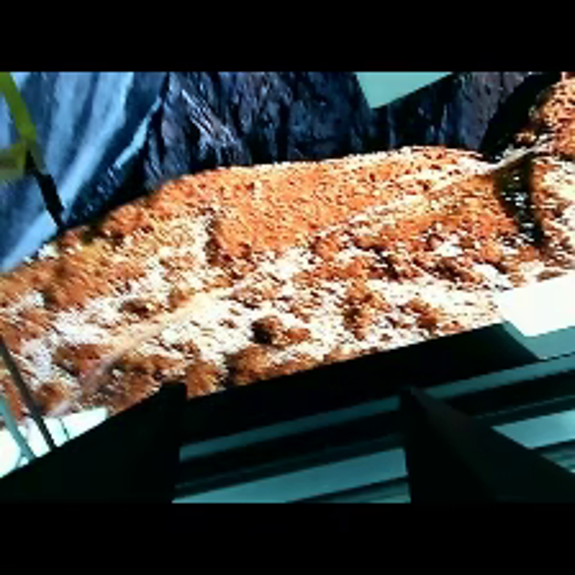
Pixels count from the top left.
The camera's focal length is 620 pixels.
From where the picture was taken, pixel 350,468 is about 527 millimetres away.
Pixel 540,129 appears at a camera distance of 456 millimetres.
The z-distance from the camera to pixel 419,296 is 497 millimetres.
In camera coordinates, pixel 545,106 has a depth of 451 millimetres.
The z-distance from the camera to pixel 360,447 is 525 millimetres.
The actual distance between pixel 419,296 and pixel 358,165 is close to 116 millimetres.
